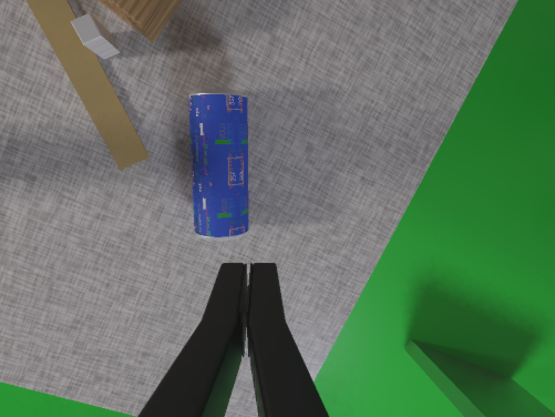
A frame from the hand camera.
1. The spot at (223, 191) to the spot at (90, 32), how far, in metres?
0.158 meters.
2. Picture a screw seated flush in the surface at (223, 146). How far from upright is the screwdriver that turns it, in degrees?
6 deg.
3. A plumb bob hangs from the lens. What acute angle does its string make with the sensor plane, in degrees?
74 deg.
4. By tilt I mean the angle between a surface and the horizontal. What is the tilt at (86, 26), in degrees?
1 deg.
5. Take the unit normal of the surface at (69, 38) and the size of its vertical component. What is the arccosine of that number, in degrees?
0 deg.
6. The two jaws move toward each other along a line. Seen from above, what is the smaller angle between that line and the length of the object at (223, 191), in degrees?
89 deg.
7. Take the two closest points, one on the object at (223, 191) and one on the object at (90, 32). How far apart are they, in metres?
0.073 meters.
